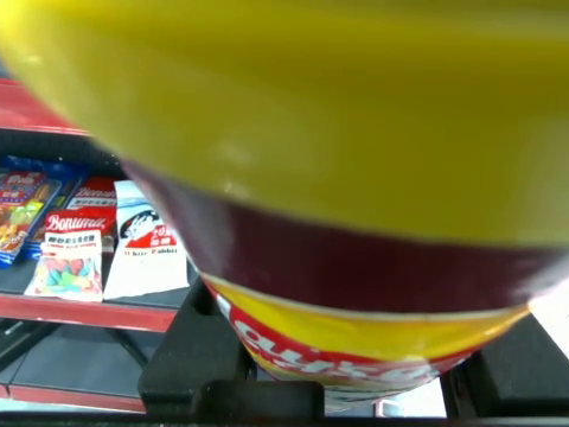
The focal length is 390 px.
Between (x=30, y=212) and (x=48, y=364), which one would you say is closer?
(x=30, y=212)

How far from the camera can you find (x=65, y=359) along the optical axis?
3.257 ft

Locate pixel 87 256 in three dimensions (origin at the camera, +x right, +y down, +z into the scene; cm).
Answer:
(-33.7, 7.4, 68.1)

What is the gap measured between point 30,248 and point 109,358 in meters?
0.411

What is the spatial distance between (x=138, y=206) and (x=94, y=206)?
88 millimetres

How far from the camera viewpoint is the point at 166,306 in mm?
651

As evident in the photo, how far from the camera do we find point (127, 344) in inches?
39.55

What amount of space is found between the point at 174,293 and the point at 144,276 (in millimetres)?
60

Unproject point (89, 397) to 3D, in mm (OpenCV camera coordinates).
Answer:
(-463, 439, 944)

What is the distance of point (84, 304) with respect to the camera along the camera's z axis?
65.9cm

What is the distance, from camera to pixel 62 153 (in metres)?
0.816

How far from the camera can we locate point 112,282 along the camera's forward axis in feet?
2.182

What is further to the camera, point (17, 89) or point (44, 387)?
point (44, 387)

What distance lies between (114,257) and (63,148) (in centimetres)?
28.8

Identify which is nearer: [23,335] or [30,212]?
[30,212]

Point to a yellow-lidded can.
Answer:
[345,142]

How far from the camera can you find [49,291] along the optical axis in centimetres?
66.6

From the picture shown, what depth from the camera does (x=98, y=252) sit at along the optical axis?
2.241 feet
